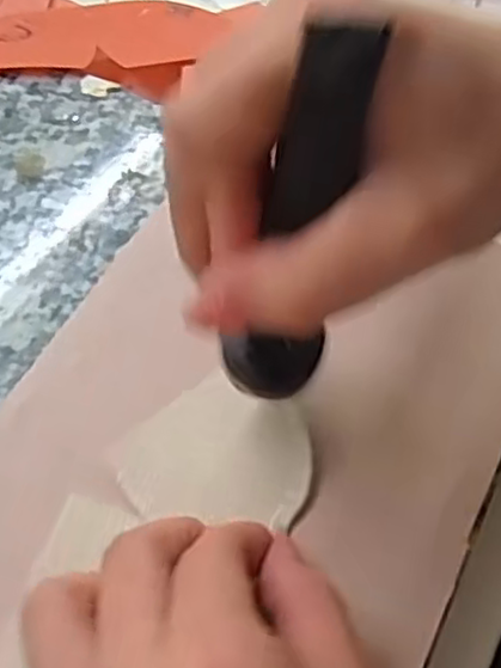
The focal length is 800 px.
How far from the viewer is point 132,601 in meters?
0.205

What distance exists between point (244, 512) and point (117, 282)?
0.103 m

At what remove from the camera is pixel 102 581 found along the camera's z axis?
21.3 cm

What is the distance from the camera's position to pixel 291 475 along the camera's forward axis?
0.920ft

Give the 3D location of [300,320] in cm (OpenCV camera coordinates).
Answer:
(1.2, -0.4, 19.6)

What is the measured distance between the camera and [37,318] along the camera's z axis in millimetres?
308

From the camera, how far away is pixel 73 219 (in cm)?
33.4

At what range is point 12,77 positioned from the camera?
377mm

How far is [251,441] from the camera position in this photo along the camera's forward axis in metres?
0.286

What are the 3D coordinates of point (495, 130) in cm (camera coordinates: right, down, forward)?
(5.5, -4.6, 18.4)

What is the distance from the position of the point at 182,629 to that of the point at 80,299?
153mm

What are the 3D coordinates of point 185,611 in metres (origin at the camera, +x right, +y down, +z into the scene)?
(-0.016, 0.064, 0.200)

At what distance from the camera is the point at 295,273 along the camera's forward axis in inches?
7.56

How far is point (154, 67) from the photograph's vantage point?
396 millimetres

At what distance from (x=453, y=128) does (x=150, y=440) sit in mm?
155
